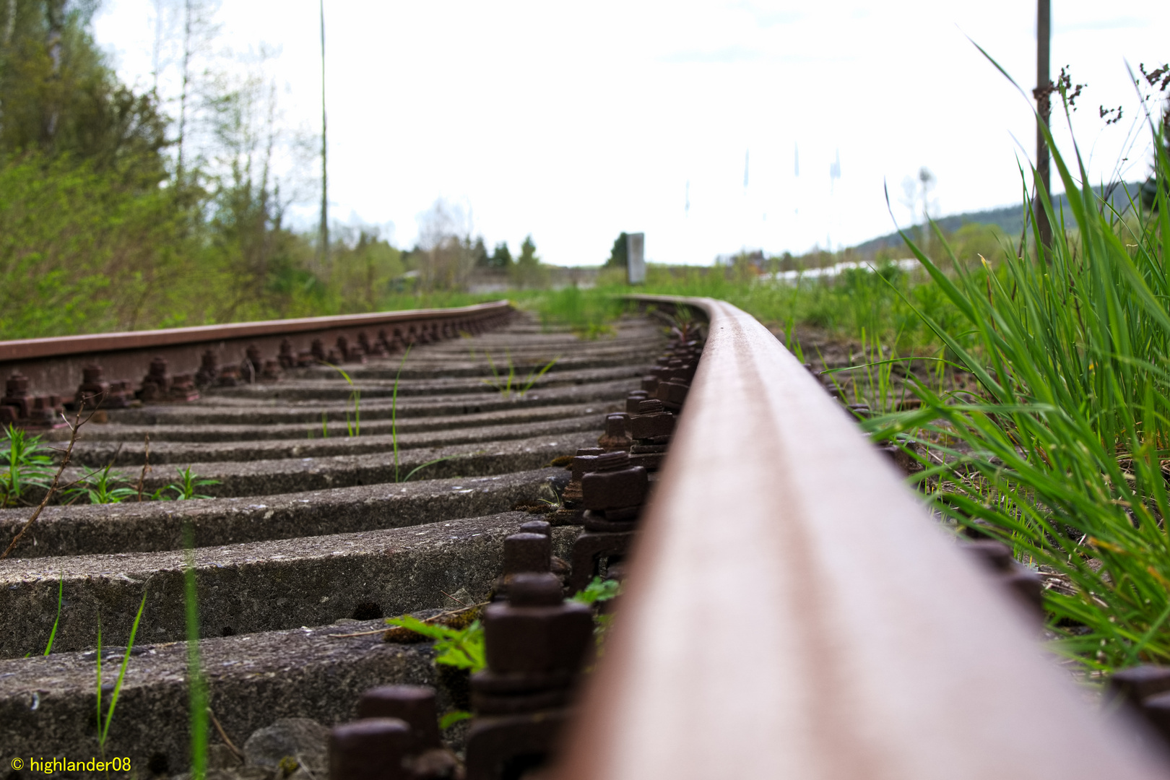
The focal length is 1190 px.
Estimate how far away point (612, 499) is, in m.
0.662
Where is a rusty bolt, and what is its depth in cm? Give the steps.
Position in the image: (536, 628)
Endpoints: (483, 636), (592, 621)
Span in pixels = √((592 − 483)² + (636 − 621)²) = 110 px
Real span ≈ 4.5 cm
Depth = focal length × real span ÷ span in pixels = 1190 × 4.5 ÷ 110 = 48.7 cm
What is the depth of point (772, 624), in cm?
39.5
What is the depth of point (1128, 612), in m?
0.550
